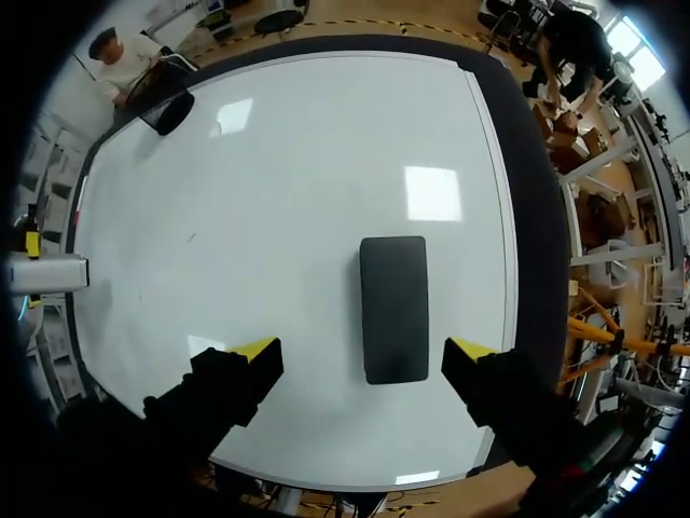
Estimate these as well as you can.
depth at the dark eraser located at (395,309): 15.3 cm
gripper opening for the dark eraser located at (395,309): 4.7 cm
